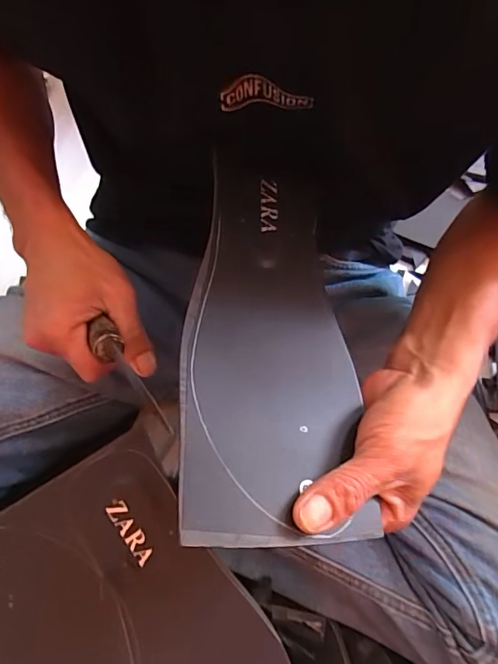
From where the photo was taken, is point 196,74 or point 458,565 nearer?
point 458,565

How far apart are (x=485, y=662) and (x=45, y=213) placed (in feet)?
1.366

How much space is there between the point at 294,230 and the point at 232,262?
0.057m

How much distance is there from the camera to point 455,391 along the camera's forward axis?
258 millimetres

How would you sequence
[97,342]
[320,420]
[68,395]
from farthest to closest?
[68,395] → [97,342] → [320,420]

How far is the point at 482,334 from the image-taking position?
0.283 meters

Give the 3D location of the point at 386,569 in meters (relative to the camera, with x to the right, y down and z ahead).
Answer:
(0.102, 0.177, 0.346)

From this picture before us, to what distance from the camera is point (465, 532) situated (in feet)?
1.063

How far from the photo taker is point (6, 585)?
313 mm

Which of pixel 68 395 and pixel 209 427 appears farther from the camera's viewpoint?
pixel 68 395

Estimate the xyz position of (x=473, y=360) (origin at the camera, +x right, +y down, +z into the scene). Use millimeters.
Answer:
(132, 17, 274)

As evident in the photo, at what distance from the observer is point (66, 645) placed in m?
0.306

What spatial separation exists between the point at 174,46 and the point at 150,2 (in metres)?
0.036

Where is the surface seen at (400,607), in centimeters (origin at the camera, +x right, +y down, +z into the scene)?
(11.0, 19.9, 33.5)

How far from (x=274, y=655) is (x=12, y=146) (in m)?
0.402

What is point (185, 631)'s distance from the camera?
31.0 cm

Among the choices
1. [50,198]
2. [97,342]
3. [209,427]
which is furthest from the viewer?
[50,198]

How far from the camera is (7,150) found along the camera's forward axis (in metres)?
0.339

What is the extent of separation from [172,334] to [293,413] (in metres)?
0.183

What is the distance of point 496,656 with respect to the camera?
293mm

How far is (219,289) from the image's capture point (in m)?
0.270

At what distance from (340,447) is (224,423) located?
66 millimetres

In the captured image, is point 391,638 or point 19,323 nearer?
point 391,638
